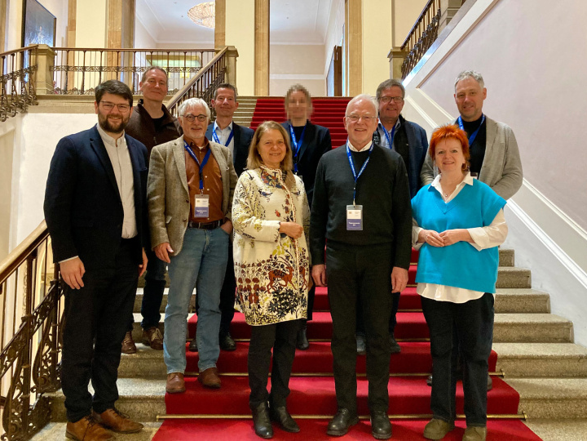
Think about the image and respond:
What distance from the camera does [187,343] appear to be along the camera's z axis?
2993 millimetres

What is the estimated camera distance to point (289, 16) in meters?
15.9

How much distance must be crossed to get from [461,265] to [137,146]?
175 cm

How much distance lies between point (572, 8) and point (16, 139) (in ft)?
24.4

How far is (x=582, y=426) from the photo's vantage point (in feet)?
7.98

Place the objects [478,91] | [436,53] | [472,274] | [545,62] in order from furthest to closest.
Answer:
[436,53]
[545,62]
[478,91]
[472,274]

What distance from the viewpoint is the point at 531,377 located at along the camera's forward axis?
9.16ft

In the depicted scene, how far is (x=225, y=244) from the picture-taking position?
8.27 ft

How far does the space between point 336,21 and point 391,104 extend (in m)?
12.8

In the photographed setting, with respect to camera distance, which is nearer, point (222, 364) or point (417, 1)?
point (222, 364)

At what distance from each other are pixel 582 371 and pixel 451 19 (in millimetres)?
4999

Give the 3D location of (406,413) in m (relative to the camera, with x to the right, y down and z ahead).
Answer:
(0.62, 1.05, 2.49)

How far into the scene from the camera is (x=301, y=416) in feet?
8.09

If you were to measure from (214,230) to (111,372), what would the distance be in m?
0.87

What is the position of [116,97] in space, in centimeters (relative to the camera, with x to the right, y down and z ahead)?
(-86, -60, 224)

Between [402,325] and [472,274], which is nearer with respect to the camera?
[472,274]

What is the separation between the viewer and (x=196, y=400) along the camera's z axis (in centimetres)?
250

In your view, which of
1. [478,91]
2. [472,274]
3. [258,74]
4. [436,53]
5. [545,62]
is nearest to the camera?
[472,274]

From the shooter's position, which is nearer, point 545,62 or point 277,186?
point 277,186

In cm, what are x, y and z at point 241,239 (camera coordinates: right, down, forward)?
(-25, 9, 224)

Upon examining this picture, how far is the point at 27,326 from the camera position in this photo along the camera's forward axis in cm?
233

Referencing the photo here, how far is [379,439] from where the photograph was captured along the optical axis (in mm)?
2219

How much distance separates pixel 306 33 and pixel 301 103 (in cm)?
1612
